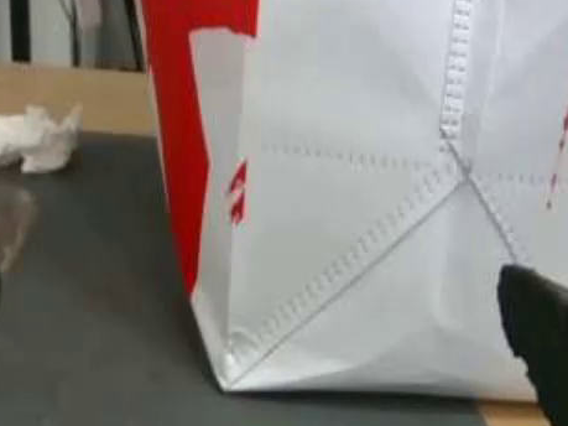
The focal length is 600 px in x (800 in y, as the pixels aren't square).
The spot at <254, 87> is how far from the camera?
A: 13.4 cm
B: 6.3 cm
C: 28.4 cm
C: 28.4 cm
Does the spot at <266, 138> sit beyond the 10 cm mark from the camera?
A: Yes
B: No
A: Yes
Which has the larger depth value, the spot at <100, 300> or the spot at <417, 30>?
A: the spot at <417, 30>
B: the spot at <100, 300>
B: the spot at <100, 300>
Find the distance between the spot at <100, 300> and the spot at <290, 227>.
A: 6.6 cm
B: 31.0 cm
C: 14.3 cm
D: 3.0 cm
C: 14.3 cm
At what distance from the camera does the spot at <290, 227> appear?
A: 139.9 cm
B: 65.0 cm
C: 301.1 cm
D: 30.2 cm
D: 30.2 cm
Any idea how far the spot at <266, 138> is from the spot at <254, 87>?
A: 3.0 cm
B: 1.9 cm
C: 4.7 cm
B: 1.9 cm
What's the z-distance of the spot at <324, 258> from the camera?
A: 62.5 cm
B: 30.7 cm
B: 30.7 cm
